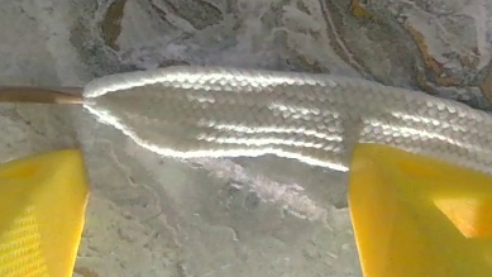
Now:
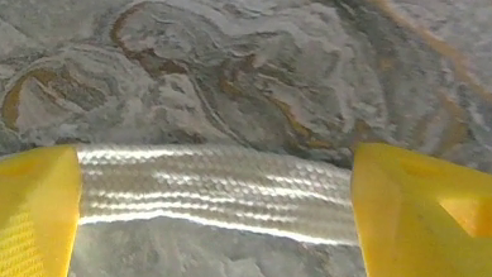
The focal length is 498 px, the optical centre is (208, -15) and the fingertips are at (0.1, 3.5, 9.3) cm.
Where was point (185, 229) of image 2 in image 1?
[293, 170]
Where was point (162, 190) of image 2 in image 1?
[276, 124]
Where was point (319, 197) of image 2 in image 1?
[444, 140]
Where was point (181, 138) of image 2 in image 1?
[300, 66]
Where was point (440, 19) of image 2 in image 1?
out of view
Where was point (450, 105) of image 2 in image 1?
out of view
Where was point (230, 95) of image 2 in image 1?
[360, 19]
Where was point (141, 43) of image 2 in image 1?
out of view
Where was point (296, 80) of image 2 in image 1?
[435, 6]
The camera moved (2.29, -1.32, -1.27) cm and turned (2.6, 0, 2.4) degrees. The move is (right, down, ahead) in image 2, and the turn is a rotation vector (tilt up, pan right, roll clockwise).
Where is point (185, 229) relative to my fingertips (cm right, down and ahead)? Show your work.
Same point in image 1: (293, 170)
Lens distortion: small
Without the rotation = (293, 170) rotated by (-2.6, 0, -2.4) degrees = (303, 192)
Shift in x = 303 − 185 = 118 px
Pixels from centre = 303 − 208 = 95 px
Depth = (focal length × move right − pixels from centre × move ahead) ÷ shift = (498 × 2.29 − 95 × (-1.27)) ÷ 118 = (1140.42 − (-120.65)) ÷ 118 = 1261.07 ÷ 118 = 10.7 cm
Right of the camera = (x − centre x) × depth ÷ focal length = (185 − 208) × 10.7 ÷ 498 = -0.5 cm
Down from the camera = (y − centre y) × depth ÷ focal length = (229 − (-15)) × 10.7 ÷ 498 = 5.2 cm
Offset = (right, down, depth) − fingertips = (-0.5, 5.2, 10.7) − (0.1, 3.5, 9.3) = (-0.6, 1.7, 1.4) cm
Between the fingers? no
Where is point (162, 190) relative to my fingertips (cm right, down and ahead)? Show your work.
Same point in image 1: (276, 124)
Lens distortion: small
Without the rotation = (276, 124) rotated by (-2.6, 0, -2.4) degrees = (283, 146)
Shift in x = 283 − 162 = 121 px
Pixels from centre = 283 − 208 = 75 px
Depth = (focal length × move right − pixels from centre × move ahead) ÷ shift = (498 × 2.29 − 75 × (-1.27)) ÷ 121 = (1140.42 − (-95.25)) ÷ 121 = 1235.67 ÷ 121 = 10.2 cm
Right of the camera = (x − centre x) × depth ÷ focal length = (162 − 208) × 10.2 ÷ 498 = -0.9 cm
Down from the camera = (y − centre y) × depth ÷ focal length = (190 − (-15)) × 10.2 ÷ 498 = 4.2 cm
Offset = (right, down, depth) − fingertips = (-0.9, 4.2, 10.2) − (0.1, 3.5, 9.3) = (-1.0, 0.7, 0.9) cm
Between the fingers? maybe
